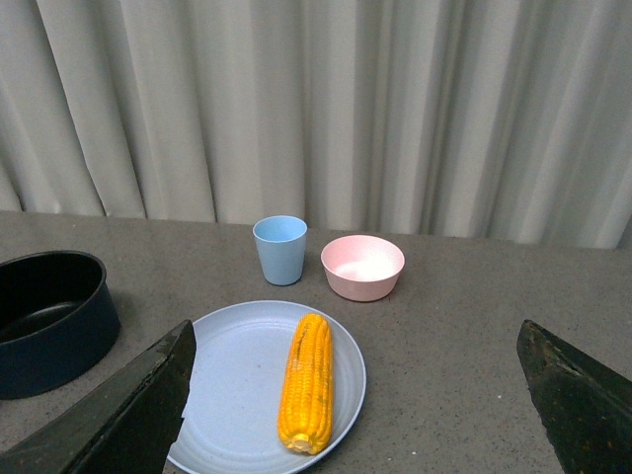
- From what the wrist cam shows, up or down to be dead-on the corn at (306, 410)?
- down
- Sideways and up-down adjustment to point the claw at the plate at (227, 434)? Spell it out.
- left by nine centimetres and down by twenty-seven centimetres
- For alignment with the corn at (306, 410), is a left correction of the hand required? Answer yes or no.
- yes
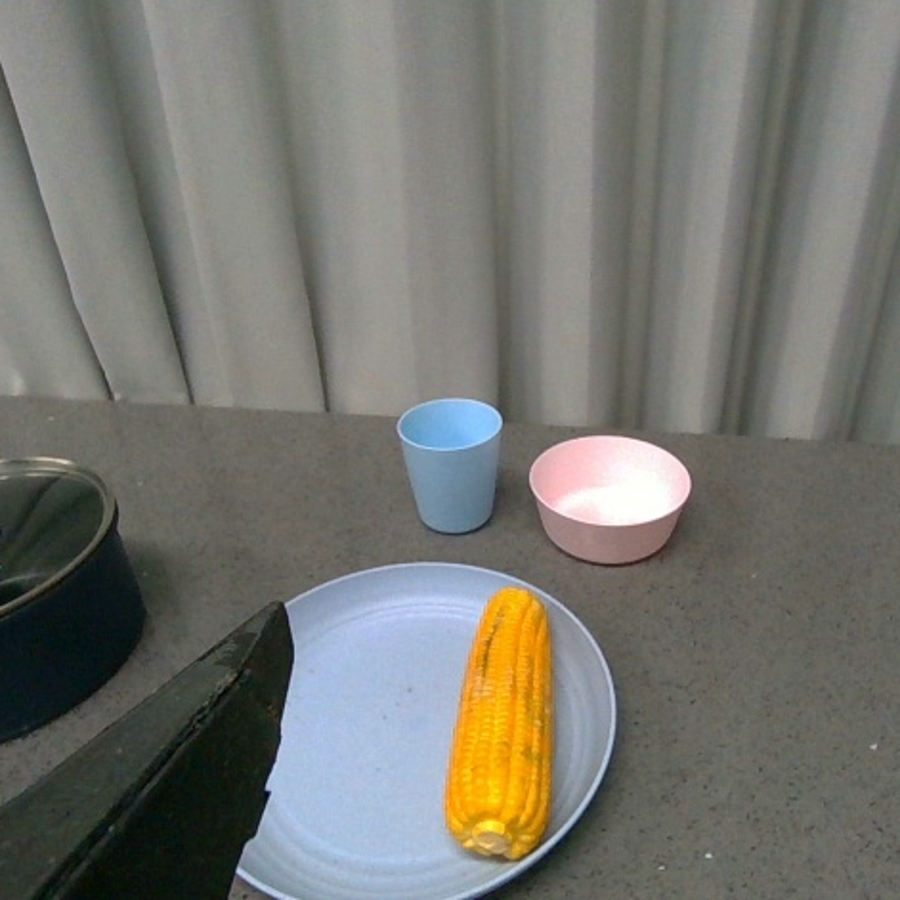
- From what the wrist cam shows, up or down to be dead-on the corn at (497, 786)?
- down
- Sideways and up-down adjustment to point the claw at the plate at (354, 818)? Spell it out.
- left by nine centimetres and down by twenty-seven centimetres
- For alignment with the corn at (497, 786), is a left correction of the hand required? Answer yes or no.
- yes
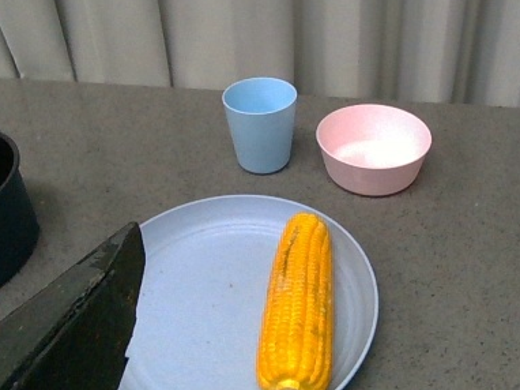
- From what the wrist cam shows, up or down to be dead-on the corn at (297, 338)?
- down
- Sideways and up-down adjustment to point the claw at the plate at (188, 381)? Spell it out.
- left by nine centimetres and down by twenty-seven centimetres
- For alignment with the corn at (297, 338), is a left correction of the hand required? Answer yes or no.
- yes
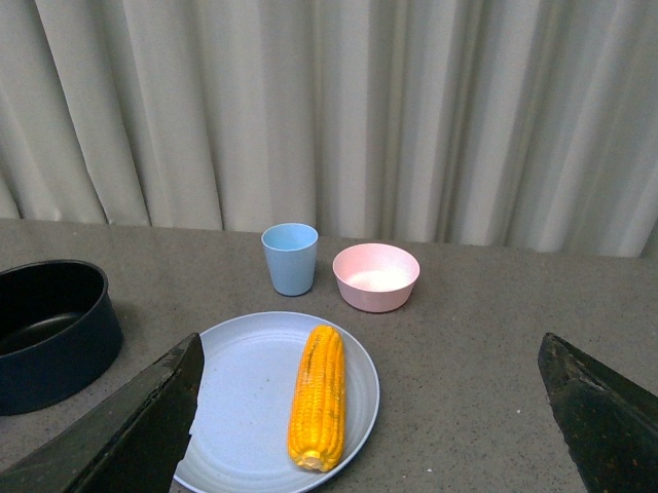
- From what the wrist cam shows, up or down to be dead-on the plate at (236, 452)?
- down
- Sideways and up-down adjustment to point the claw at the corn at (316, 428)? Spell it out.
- left by two centimetres and down by twenty-three centimetres
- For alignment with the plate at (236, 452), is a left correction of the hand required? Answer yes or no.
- yes
